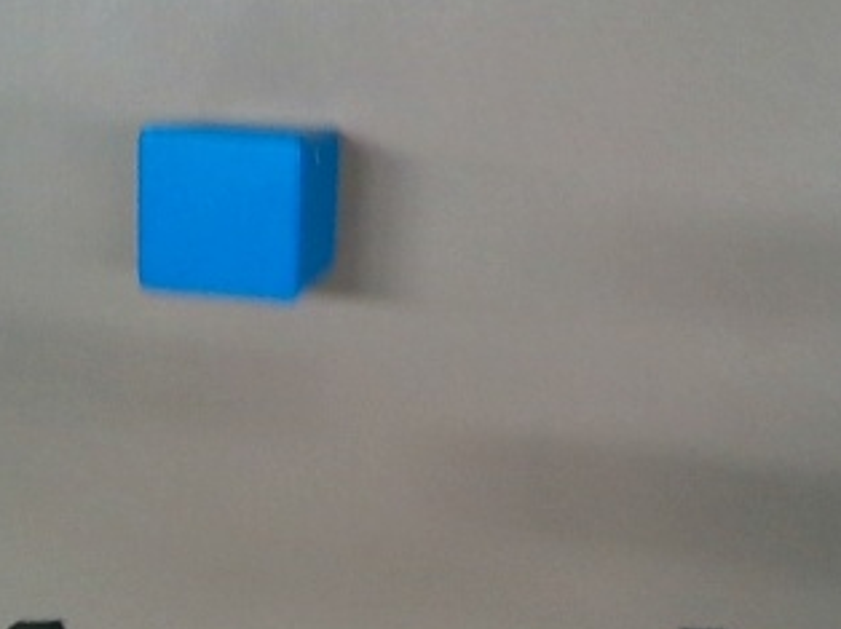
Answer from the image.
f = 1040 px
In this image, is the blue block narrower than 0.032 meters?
No.
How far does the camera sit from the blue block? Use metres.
0.296 meters, roughly.
